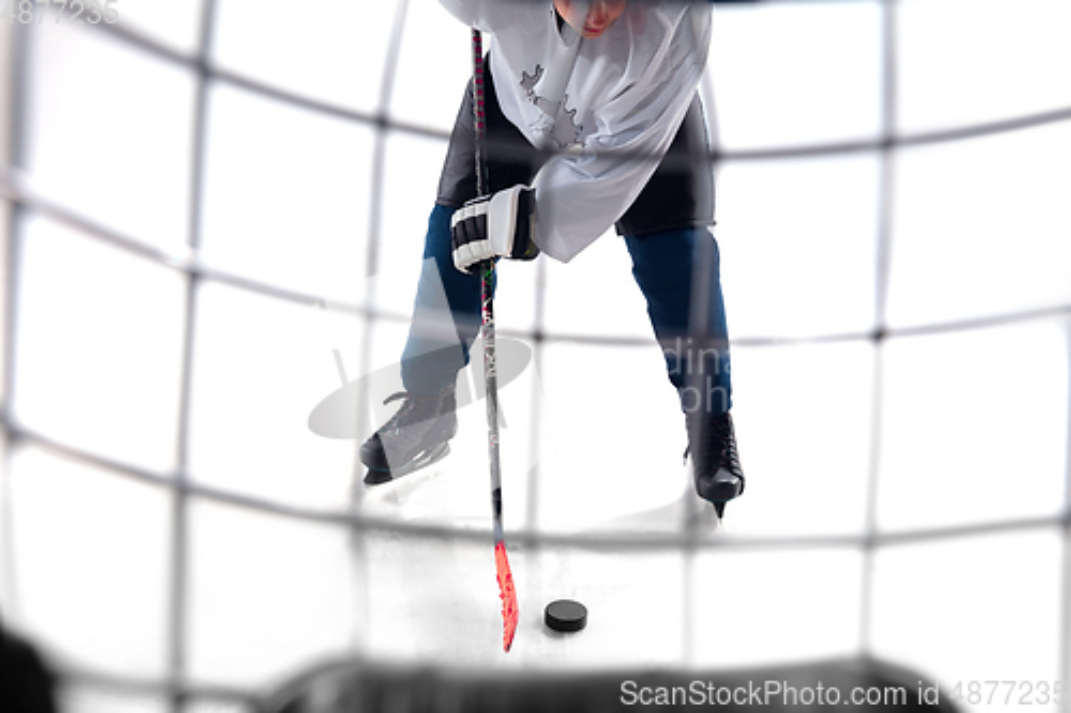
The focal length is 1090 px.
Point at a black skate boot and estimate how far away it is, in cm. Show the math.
Pixel: (714, 459)
Endpoints: (703, 414), (722, 514)
Size in the image = √((722 − 703)² + (514 − 414)²) = 102 px
Real size ≈ 20.9 cm
Distance from the camera = focal length × real size / size in the image = 1090 × 20.9 / 102 = 223.3 cm
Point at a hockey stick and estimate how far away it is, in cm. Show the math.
Pixel: (489, 358)
Endpoints: (472, 28), (506, 649)
Size in the image = √((506 − 472)² + (649 − 28)²) = 622 px
Real size ≈ 116.0 cm
Distance from the camera = focal length × real size / size in the image = 1090 × 116.0 / 622 = 203.3 cm
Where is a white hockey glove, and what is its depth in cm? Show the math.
Pixel: (495, 228)
Endpoints: (455, 251), (534, 204)
Size in the image = √((534 − 455)² + (251 − 204)²) = 92 px
Real size ≈ 16.8 cm
Distance from the camera = focal length × real size / size in the image = 1090 × 16.8 / 92 = 199.0 cm
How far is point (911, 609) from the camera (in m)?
1.984
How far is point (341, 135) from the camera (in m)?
2.240
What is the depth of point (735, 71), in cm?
207.2
